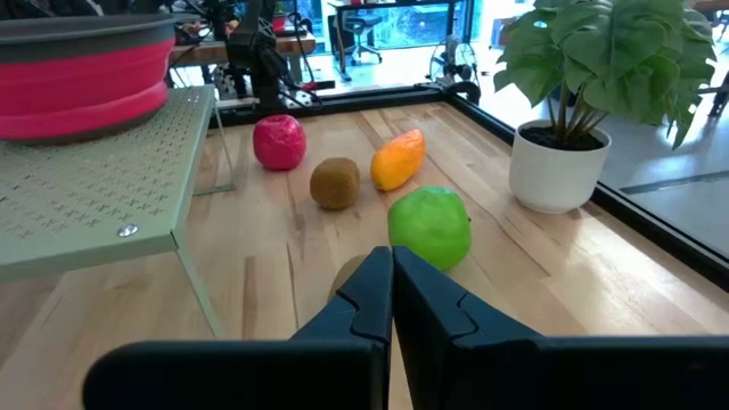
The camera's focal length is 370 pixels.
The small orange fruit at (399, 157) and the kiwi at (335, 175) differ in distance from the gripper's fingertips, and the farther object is the small orange fruit.
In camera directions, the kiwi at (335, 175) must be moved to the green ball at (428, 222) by 8.6 centimeters to the right, 4.7 centimeters down and 11.2 centimeters back.
